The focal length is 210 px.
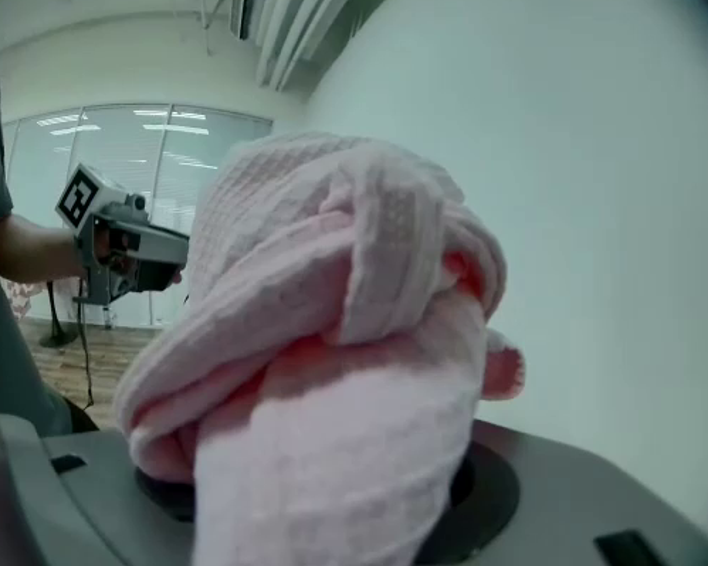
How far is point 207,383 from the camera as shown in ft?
0.20

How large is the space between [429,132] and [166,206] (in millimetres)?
2393

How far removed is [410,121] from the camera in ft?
1.96

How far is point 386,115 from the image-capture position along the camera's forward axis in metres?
0.70

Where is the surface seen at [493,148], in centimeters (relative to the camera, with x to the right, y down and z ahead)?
(30.0, -28.4, 38.5)

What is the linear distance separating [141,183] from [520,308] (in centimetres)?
288.8

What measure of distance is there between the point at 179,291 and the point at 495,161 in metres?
2.66

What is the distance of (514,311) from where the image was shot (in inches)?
13.98

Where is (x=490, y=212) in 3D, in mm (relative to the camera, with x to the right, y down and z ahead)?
(284, -147, 409)

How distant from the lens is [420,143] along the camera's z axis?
566 mm

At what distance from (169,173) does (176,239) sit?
2.42 metres

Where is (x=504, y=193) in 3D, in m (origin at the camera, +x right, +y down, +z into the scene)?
(0.299, -0.176, 0.374)

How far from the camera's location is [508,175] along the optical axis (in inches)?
14.25

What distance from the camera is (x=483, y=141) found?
0.41m

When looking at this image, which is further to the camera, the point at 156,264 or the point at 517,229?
the point at 517,229

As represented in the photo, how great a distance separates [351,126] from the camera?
95.2 cm

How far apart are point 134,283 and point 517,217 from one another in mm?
609

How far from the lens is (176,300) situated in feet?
6.13

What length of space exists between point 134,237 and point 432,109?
73.8 centimetres
